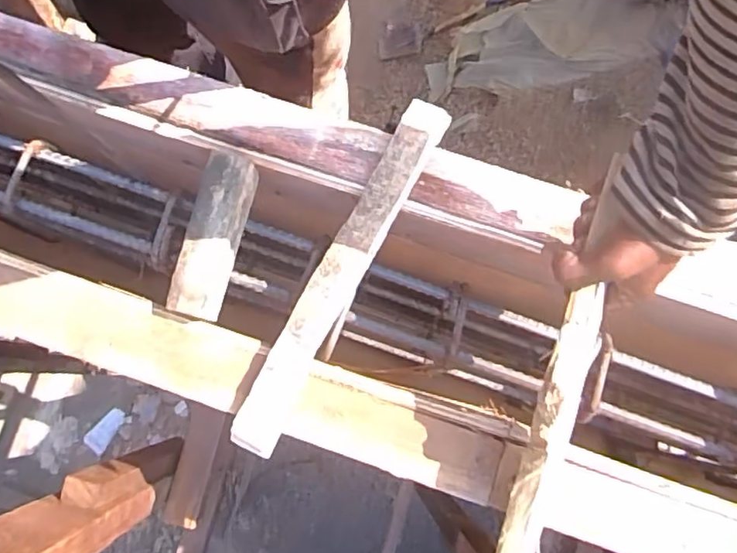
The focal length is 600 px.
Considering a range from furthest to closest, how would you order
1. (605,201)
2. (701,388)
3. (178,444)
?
(178,444) → (701,388) → (605,201)

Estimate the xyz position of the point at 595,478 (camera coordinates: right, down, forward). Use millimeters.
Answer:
(192, 171, 518)

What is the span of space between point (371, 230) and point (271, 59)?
0.29m

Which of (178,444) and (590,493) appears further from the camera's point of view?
(178,444)

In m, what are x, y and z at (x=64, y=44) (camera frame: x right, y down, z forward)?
(-0.297, -0.227, 0.569)

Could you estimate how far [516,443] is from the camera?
518 mm

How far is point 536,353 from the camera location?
73.1cm

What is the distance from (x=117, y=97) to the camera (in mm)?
554

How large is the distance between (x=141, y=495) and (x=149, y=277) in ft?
1.07

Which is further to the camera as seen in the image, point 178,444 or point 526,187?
point 178,444

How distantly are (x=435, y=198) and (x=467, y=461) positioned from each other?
0.763 ft

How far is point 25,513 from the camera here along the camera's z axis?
553 mm

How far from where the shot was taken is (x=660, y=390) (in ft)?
2.36

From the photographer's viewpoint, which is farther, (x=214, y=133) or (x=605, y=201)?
(x=214, y=133)

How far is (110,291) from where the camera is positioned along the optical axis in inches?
20.88

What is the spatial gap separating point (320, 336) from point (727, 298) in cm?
37.5

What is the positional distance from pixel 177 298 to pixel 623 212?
358mm

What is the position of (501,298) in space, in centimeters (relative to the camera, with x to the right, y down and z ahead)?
(15.2, 2.5, 69.4)

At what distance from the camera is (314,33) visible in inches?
22.86

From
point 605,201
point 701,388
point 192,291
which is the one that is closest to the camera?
point 605,201

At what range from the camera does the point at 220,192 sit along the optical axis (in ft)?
1.73

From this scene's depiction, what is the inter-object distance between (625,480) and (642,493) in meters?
0.02

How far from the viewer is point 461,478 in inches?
20.31
